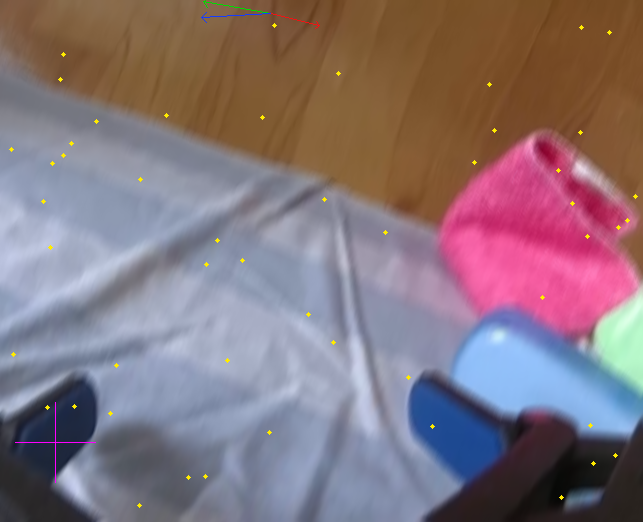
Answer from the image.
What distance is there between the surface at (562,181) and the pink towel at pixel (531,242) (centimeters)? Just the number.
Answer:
4.3
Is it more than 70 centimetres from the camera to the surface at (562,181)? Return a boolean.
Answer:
False
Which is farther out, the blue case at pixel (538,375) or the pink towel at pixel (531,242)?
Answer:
pink towel
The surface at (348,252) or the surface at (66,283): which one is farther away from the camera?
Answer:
surface at (348,252)
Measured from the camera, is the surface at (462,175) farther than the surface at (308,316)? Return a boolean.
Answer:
True
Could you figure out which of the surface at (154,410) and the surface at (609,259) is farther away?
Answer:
surface at (609,259)
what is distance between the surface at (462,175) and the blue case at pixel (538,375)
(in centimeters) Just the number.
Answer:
31.3
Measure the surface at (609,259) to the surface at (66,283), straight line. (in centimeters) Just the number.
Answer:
27.3
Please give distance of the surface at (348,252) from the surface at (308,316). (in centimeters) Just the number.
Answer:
8.5
